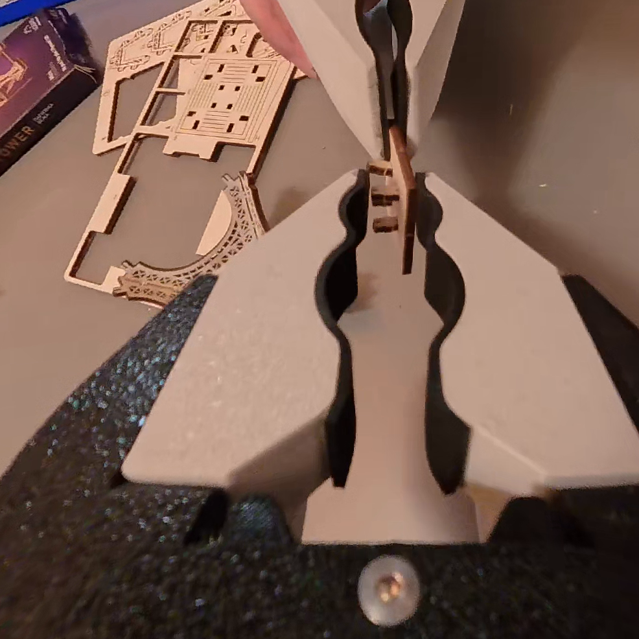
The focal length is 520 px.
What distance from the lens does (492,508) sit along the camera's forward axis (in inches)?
3.04

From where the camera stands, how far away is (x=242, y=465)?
7.1 cm

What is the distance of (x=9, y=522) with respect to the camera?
7.0 cm

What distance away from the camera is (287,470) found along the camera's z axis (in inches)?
2.86

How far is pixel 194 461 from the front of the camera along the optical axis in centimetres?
7.2

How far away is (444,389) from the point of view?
0.076 metres

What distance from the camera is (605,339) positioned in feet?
0.259

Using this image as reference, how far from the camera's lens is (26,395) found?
28.1 centimetres
